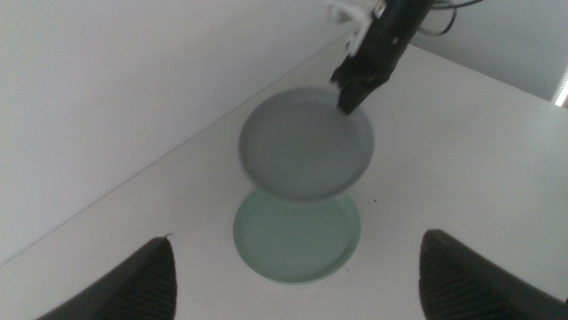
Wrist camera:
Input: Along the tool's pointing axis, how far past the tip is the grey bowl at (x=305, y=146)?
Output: 41.5 cm ahead.
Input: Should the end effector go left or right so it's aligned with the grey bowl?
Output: My answer: right.
